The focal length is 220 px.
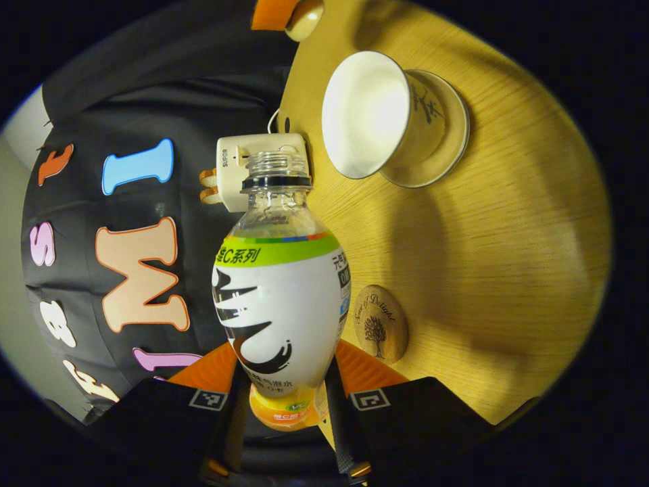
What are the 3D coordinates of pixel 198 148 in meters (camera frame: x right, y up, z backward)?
(-0.406, 0.369, -0.570)

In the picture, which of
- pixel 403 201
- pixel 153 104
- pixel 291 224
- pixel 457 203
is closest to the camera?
pixel 291 224

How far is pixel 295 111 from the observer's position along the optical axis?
45.8cm

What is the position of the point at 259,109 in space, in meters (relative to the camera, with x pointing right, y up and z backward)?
(-0.214, 0.567, -0.636)

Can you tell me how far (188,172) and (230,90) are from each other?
0.414m

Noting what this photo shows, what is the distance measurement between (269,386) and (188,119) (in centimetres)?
85.9

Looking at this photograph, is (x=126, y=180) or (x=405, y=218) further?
(x=126, y=180)

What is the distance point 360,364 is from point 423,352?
0.105 metres

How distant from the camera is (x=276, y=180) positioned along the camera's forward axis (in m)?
0.089

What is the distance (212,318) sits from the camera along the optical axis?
61.1cm

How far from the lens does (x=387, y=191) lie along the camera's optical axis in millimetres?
211

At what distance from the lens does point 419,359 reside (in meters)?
0.167

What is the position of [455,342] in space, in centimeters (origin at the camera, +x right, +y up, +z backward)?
(10.8, -8.5, -13.1)

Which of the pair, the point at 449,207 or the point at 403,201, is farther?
the point at 403,201

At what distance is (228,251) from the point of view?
0.080 metres

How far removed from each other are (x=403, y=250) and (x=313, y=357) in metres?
0.145

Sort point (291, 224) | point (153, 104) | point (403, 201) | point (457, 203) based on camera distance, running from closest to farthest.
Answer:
point (291, 224) → point (457, 203) → point (403, 201) → point (153, 104)

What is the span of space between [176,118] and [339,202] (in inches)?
28.28

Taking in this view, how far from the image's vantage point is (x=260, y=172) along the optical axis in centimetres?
8.9

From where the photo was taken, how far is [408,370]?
179 mm

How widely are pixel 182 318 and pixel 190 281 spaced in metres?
0.152

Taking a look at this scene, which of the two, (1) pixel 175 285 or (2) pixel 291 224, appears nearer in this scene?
(2) pixel 291 224

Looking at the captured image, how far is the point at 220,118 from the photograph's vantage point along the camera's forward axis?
58.1 centimetres
